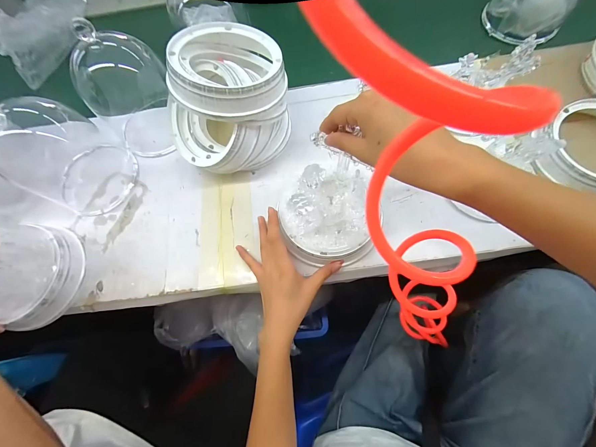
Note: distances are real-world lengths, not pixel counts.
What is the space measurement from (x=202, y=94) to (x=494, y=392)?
542mm

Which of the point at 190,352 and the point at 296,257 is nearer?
the point at 296,257

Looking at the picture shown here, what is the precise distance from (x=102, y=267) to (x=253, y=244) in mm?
231

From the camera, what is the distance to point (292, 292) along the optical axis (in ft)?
1.056

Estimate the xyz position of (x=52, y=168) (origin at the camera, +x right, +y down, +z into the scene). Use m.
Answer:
(-0.417, -0.093, 0.449)

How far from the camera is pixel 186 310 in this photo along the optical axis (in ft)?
1.959

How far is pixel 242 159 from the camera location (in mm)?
376

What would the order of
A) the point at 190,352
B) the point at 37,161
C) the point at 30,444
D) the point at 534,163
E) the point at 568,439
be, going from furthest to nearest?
the point at 190,352 → the point at 37,161 → the point at 534,163 → the point at 568,439 → the point at 30,444

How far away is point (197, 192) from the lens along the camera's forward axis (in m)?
0.431

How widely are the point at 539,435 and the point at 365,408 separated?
0.734ft

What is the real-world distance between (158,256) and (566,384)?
22.03 inches

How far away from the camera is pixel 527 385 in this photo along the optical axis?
0.340 meters

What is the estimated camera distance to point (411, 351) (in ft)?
1.638

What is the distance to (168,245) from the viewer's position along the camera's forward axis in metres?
0.407

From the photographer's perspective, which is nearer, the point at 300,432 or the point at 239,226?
the point at 239,226

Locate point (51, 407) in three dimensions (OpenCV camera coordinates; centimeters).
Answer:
(-46.5, 34.4, 49.9)

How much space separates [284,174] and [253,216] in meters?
0.088

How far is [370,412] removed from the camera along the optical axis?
0.438m

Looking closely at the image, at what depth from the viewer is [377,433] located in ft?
1.390

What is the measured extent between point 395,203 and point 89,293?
47.2cm

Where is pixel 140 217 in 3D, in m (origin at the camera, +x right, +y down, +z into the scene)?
(-0.253, -0.010, 0.426)

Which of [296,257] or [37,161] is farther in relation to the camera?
[37,161]

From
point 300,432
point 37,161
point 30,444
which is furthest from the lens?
point 300,432
